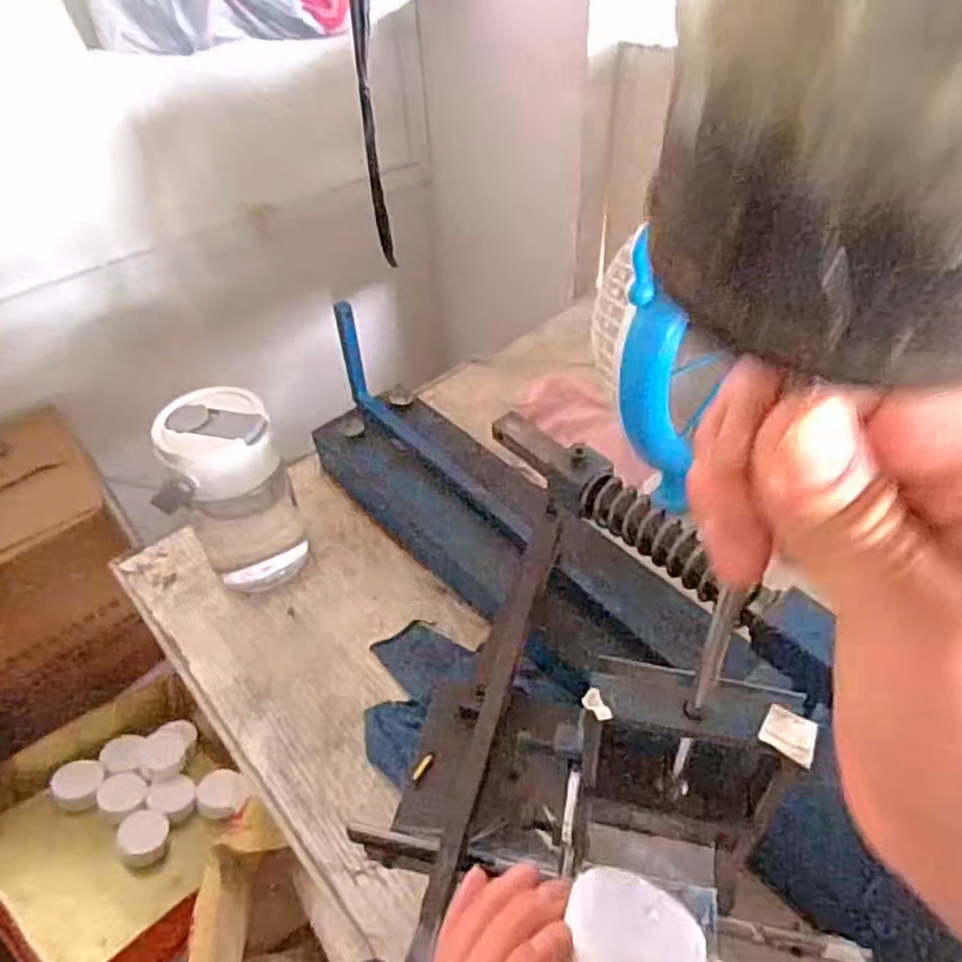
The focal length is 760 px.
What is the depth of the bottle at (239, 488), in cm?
57.4
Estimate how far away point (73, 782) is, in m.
0.792
